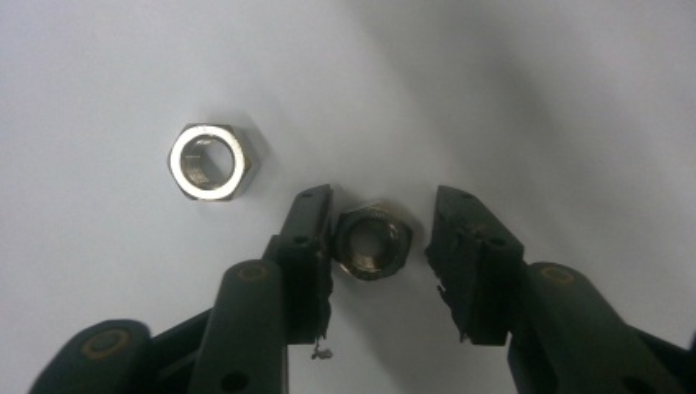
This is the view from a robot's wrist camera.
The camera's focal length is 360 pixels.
The distance between the lens and the spot at x=411, y=107 is 10.8 cm.
The distance between the lens and the spot at x=132, y=268 is 11.3 cm.
The distance between the lens and the spot at x=284, y=61 is 10.6 cm.
The distance between the lens and the spot at x=411, y=202 is 11.1 cm.
The distance between the lens and the spot at x=161, y=306 is 11.4 cm.
